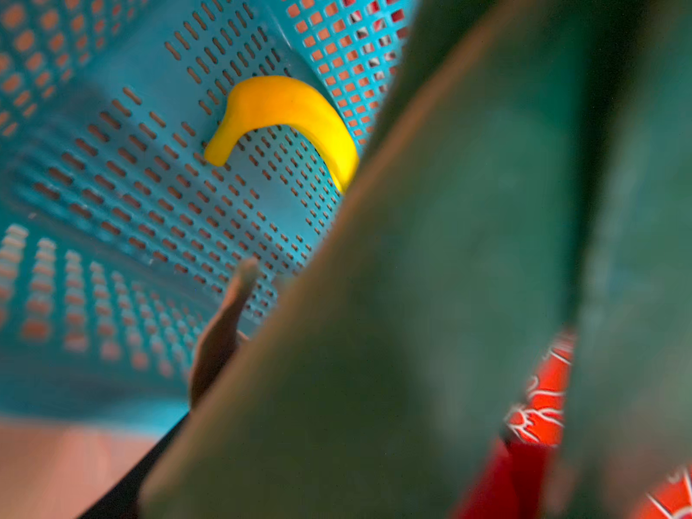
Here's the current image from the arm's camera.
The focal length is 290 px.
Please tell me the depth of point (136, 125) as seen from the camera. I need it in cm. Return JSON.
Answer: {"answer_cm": 15.9}
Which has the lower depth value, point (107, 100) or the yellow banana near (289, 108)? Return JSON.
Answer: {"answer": "point (107, 100)"}
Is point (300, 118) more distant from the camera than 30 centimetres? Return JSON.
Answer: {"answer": false}
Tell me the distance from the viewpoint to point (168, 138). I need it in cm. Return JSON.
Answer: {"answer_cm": 17.2}
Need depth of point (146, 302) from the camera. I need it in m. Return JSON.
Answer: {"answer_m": 0.154}
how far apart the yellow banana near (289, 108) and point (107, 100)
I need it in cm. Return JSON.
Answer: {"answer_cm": 10.3}
